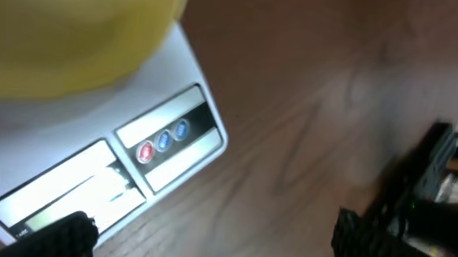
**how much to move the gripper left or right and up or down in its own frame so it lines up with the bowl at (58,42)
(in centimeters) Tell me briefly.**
Move the gripper 7.2 cm left and 6.0 cm up.

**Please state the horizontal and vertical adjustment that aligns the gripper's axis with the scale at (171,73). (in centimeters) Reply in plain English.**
Needs 2.9 cm left and 3.4 cm up to point at the scale at (171,73).

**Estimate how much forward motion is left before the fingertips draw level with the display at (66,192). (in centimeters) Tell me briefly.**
About 4.8 cm along the axis.

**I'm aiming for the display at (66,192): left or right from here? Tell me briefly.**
Looks like left.

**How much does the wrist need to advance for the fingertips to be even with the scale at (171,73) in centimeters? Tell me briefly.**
Estimated 10.2 cm.

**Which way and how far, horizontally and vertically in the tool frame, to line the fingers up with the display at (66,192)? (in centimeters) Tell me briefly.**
Move the gripper 8.7 cm left and 2.3 cm down.

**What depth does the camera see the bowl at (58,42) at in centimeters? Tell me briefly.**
11.6 cm from the camera.

